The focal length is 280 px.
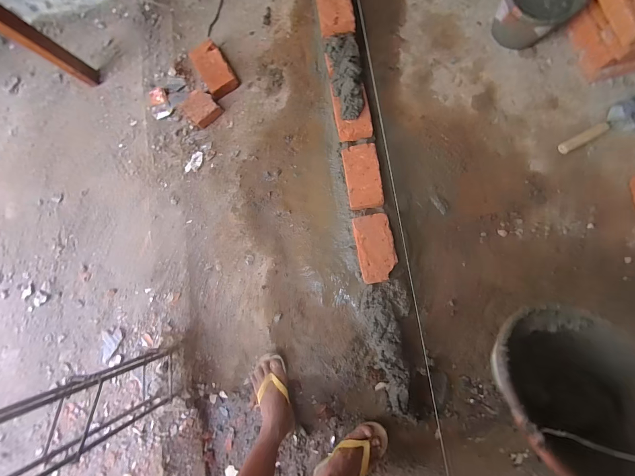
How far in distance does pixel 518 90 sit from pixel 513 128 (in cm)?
12.5

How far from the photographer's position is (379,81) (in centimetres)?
96.1

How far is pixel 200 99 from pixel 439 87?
81.1 centimetres

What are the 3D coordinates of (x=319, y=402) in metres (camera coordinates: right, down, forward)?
(0.005, 0.497, 0.849)

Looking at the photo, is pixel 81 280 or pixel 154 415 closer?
pixel 154 415

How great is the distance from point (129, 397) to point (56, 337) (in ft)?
1.09

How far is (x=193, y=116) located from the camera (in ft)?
3.22

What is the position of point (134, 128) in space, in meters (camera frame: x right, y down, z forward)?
(-0.655, -0.392, 1.002)

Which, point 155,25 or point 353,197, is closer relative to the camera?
point 353,197

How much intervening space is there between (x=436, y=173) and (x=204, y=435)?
108.2cm

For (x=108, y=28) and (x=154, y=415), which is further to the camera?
(x=108, y=28)

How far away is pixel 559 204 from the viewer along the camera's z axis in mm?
827

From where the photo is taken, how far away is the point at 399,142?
2.995 feet

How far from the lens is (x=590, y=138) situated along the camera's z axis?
809 millimetres

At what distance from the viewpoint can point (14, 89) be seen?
110.0 centimetres

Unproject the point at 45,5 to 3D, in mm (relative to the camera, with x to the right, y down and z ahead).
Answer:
(-1024, -876, 1057)

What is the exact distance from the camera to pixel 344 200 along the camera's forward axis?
900 millimetres

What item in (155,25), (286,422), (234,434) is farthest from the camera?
(155,25)

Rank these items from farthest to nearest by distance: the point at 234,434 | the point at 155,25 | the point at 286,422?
1. the point at 155,25
2. the point at 234,434
3. the point at 286,422

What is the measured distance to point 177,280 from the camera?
35.81 inches

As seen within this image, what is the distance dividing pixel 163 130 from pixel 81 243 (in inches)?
18.78

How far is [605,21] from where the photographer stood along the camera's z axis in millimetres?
748

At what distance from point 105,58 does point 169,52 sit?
9.46 inches
